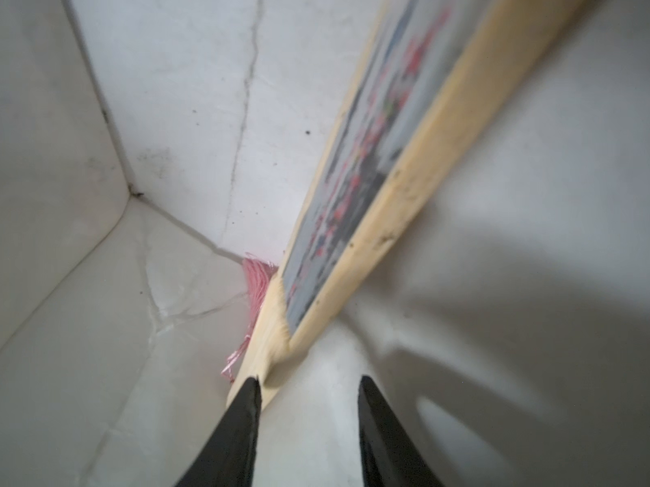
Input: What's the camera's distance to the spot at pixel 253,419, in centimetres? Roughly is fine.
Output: approximately 8 centimetres
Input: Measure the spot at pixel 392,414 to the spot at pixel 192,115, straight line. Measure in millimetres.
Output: approximately 128 millimetres
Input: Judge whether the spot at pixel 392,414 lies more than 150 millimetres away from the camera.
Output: no
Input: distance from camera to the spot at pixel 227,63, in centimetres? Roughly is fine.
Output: approximately 9 centimetres
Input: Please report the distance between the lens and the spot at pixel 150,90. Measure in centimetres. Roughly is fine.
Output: approximately 11 centimetres
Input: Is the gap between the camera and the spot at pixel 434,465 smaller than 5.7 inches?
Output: yes
